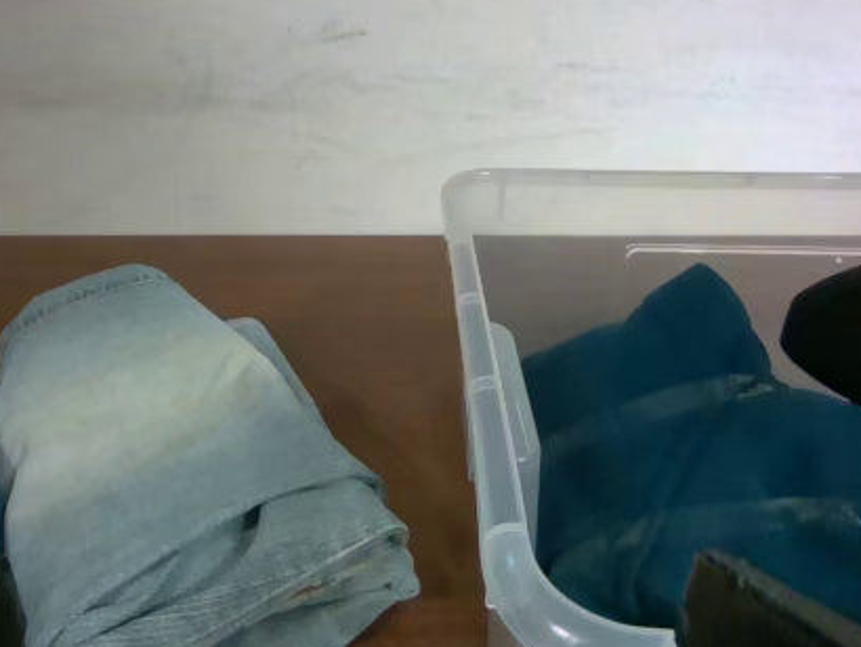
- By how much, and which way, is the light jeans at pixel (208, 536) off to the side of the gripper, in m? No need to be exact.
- left by 0.06 m
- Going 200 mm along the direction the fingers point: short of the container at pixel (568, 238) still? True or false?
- true
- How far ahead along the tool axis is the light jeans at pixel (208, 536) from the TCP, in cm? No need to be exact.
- approx. 13 cm
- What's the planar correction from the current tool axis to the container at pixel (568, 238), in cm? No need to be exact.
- right by 11 cm; down by 3 cm
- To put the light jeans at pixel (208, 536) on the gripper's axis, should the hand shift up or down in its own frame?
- down
